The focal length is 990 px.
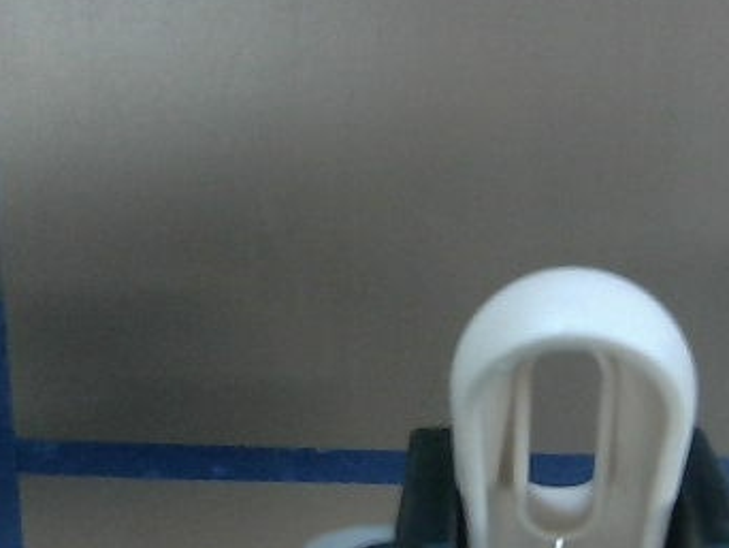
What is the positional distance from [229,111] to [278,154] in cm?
1.6

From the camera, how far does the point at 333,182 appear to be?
0.252 meters

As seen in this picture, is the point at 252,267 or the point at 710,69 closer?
the point at 710,69

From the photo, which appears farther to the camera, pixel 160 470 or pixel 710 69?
pixel 160 470

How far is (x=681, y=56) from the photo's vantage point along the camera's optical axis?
235mm

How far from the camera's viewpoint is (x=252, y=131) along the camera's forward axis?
252 mm

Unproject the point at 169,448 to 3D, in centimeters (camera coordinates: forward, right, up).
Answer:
(27.4, -5.2, -4.7)

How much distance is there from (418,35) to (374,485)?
0.392ft

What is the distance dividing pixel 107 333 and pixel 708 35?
172 mm

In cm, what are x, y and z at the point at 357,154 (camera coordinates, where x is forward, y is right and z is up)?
(25.0, -0.2, 3.0)

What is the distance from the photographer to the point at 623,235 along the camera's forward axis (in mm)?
248

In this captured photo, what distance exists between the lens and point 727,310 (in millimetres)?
249

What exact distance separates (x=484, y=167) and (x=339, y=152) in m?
0.037

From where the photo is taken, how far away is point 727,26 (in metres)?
0.231

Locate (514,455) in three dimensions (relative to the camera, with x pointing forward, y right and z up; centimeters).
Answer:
(14.8, 2.3, -2.7)

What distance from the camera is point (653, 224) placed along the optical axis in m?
0.246

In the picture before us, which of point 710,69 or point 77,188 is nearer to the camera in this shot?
point 710,69

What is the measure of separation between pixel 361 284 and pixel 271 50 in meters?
0.063

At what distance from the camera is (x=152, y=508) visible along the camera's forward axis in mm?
278

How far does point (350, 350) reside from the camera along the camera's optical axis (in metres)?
0.261

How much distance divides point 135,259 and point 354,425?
72 millimetres
